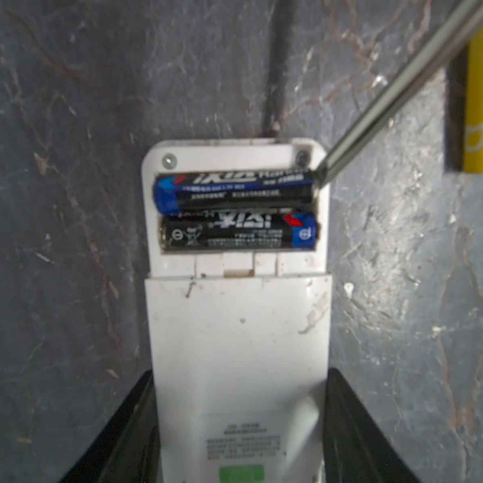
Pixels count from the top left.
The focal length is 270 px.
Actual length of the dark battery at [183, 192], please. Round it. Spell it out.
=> Four centimetres.
